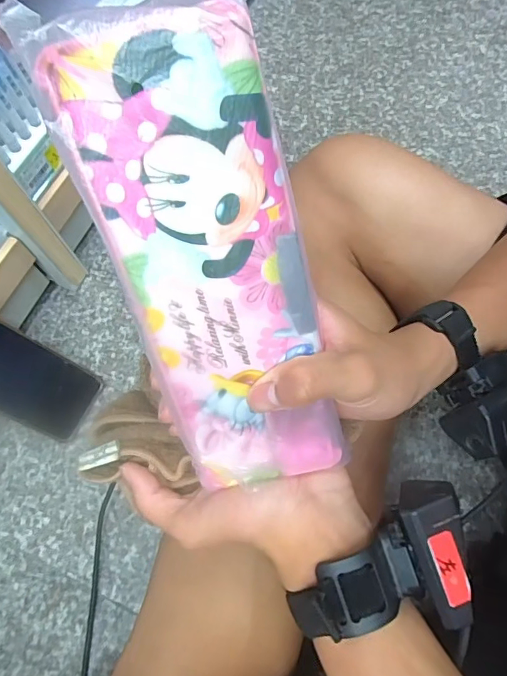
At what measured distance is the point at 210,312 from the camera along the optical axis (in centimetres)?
20.9

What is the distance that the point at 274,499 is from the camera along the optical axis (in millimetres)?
261

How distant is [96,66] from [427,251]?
0.30 m

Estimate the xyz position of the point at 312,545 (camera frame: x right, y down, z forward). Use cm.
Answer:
(3.1, 10.7, 25.6)

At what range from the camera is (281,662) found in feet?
1.12

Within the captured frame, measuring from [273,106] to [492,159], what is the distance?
0.32 metres

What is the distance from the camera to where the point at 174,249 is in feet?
0.63

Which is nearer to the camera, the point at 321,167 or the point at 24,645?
the point at 321,167

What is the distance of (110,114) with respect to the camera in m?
0.17

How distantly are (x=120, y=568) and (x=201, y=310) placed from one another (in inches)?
14.93

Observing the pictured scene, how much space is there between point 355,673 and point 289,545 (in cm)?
6.4

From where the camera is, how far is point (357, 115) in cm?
66.8

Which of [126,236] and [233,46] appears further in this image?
[126,236]

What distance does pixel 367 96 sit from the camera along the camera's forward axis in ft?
2.24

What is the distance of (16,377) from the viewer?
0.48m

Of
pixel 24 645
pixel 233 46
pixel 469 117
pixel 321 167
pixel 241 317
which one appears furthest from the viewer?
pixel 469 117

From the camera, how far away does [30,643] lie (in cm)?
46.7

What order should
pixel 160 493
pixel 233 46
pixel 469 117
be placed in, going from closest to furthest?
pixel 233 46 < pixel 160 493 < pixel 469 117

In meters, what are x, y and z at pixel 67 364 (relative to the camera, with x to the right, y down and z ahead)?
(-0.197, 0.026, 0.509)

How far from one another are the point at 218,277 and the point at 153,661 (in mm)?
268

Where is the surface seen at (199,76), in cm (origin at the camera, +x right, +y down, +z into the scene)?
(-1.9, -9.3, 16.0)

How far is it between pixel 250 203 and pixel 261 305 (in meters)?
0.05

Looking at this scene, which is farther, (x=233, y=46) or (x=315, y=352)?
(x=315, y=352)
